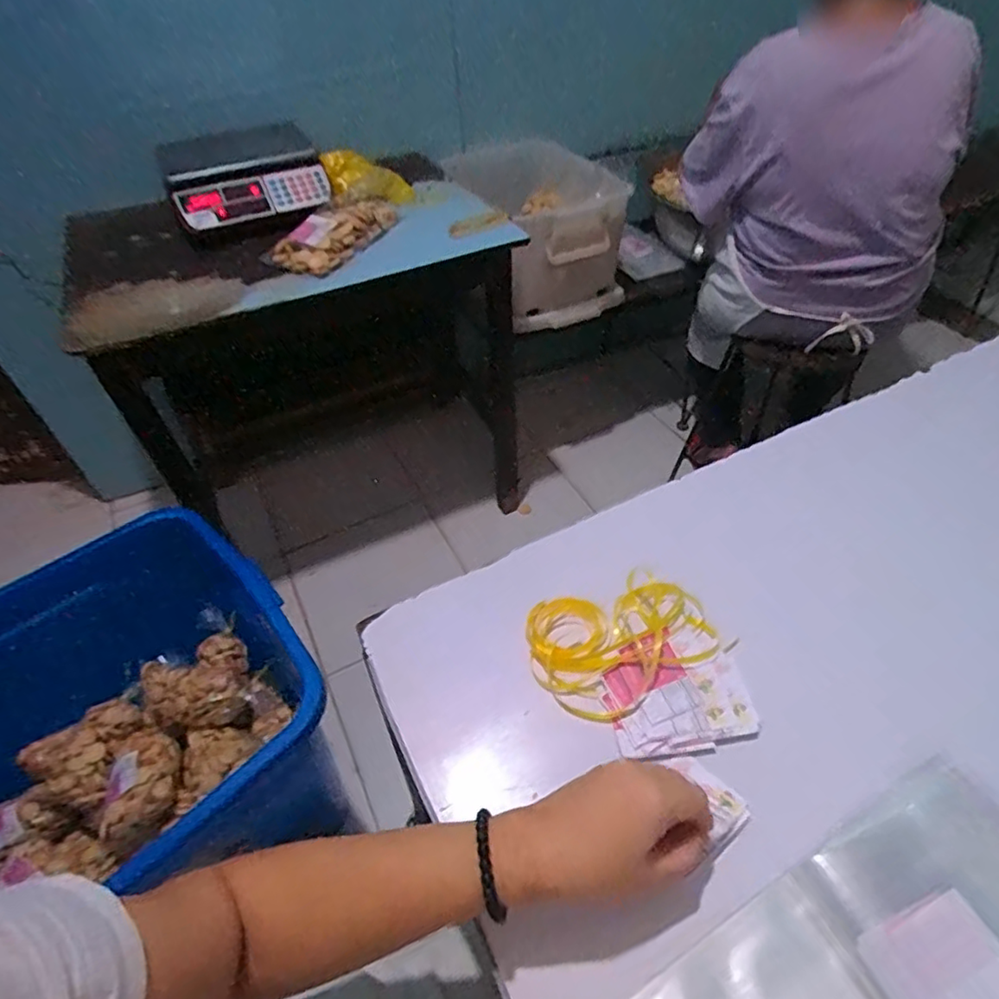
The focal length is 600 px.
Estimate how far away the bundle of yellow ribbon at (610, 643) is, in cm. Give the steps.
Edge pixels: (543, 689), (688, 591)
Physical size ≈ 15.6 cm
Size in pixels = √((688 − 543)² + (689 − 591)²) = 175 px
Distance from the camera = focal length × physical size ÷ size in pixels = 600 × 15.6 ÷ 175 = 53.5 cm
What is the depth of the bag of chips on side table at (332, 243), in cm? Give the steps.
Edge pixels: (285, 272), (381, 200)
Physical size ≈ 22.2 cm
Size in pixels = √((381 − 285)² + (272 − 200)²) = 120 px
Distance from the camera = focal length × physical size ÷ size in pixels = 600 × 22.2 ÷ 120 = 111.0 cm
